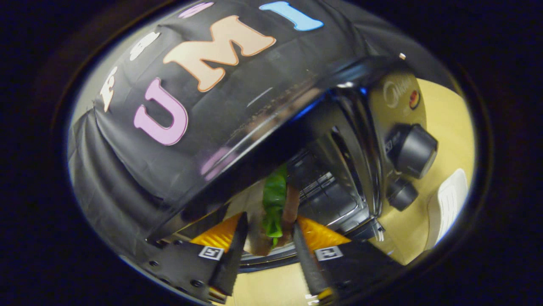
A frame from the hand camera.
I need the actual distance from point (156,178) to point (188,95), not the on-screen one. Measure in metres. 0.537 metres.
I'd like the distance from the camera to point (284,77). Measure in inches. 17.2 inches.
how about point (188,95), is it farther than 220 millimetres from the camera Yes.
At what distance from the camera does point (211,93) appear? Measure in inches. 16.7 inches.
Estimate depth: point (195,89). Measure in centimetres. 39.7 centimetres.
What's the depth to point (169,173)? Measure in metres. 0.564 metres.
